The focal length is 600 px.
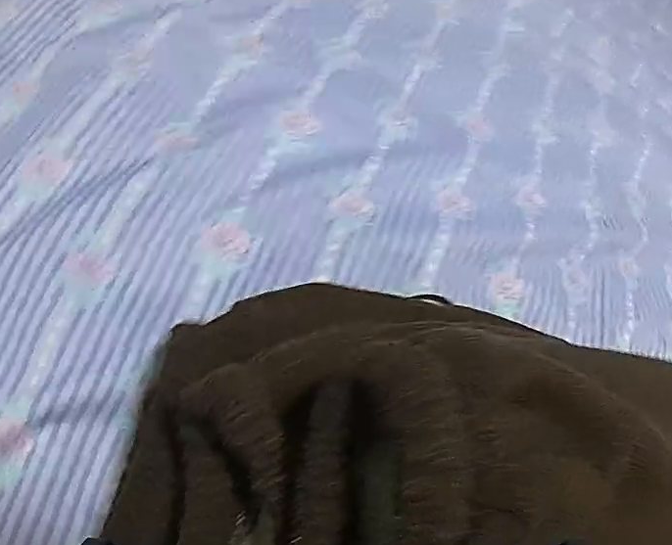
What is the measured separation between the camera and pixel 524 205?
392mm

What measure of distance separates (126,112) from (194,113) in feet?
0.12

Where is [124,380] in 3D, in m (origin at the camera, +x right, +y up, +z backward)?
(-0.090, -0.044, -0.246)

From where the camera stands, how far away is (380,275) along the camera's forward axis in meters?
0.32

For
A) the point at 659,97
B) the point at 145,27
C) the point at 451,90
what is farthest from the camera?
the point at 659,97

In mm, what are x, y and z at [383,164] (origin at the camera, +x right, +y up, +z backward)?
(28, 65, -359)

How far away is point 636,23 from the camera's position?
2.266 feet

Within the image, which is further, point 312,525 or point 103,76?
point 103,76

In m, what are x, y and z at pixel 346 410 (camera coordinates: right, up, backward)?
(0.003, -0.042, -0.184)

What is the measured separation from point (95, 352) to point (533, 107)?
0.37m

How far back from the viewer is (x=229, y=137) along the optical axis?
0.33m

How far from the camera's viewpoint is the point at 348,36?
41.2cm

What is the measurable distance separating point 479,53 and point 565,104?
85 millimetres

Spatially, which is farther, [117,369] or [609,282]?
[609,282]

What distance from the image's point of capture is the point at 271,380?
0.634ft

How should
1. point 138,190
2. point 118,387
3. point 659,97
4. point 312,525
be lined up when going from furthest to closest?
point 659,97, point 138,190, point 118,387, point 312,525

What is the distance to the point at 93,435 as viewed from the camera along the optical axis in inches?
9.05

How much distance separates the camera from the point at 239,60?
1.187ft

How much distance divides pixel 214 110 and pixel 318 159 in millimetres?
66

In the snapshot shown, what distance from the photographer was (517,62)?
1.577ft

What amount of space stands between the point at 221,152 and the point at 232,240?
5.6 cm

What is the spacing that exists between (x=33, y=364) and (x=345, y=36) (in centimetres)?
30.1

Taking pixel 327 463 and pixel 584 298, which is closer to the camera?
pixel 327 463
